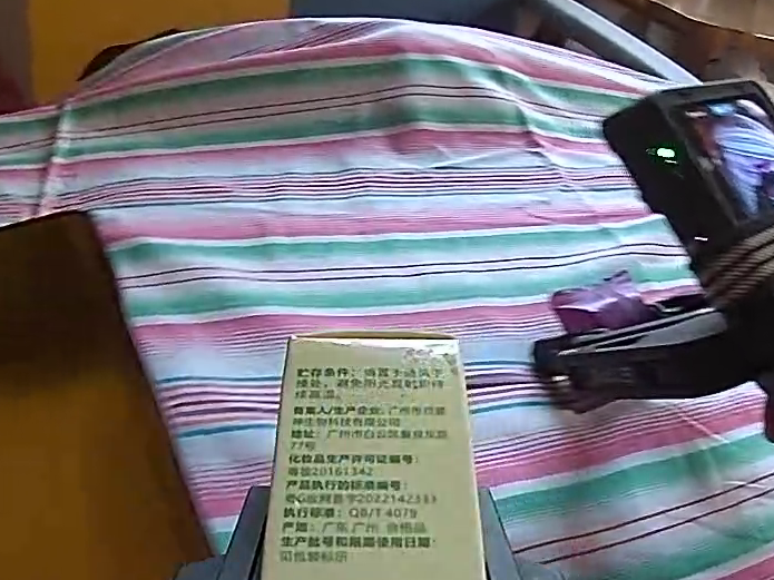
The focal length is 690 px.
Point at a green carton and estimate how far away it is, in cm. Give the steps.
Location: (372, 528)
Edges: (263, 551), (483, 551)
Size in the image = 483 - 263 = 220 px
True size ≈ 3.0 cm
Depth = focal length × true size / size in the image = 690 × 3.0 / 220 = 9.4 cm
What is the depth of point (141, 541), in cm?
22.3
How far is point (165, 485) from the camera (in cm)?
24.2
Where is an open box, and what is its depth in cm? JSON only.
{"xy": [27, 394], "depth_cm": 26.9}
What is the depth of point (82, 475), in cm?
24.2
